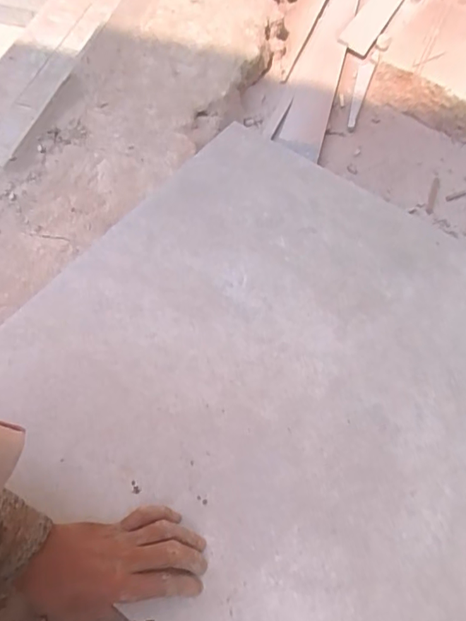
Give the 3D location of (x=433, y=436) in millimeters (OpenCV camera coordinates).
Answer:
(221, 139, 530)

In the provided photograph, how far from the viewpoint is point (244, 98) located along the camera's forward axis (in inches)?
34.23

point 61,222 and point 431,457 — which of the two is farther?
point 61,222

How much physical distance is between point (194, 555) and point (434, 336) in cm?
37.4

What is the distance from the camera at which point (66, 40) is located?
42.57 inches

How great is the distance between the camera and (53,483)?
0.50m

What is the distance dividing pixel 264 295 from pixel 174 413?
188 mm

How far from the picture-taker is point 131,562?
0.42 m

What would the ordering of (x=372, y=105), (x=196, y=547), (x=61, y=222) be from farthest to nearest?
1. (x=372, y=105)
2. (x=61, y=222)
3. (x=196, y=547)

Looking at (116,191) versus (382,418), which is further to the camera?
(116,191)

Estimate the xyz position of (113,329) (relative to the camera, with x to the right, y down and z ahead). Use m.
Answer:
(-0.141, 0.023, 0.590)

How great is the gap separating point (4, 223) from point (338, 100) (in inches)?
24.14

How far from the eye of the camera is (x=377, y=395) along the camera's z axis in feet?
1.81

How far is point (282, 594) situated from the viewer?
1.465ft

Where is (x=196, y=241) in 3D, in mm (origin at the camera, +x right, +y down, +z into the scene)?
(-47, -90, 654)

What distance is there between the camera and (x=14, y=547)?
40.7cm

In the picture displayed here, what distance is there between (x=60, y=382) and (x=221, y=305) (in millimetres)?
207

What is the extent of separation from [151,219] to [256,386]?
27.2 cm

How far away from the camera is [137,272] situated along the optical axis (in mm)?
628

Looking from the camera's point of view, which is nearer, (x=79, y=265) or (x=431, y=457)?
(x=431, y=457)

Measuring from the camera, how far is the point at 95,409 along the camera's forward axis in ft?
1.77

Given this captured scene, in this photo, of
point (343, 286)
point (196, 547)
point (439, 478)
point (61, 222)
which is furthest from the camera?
point (61, 222)

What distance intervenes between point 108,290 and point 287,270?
227 millimetres
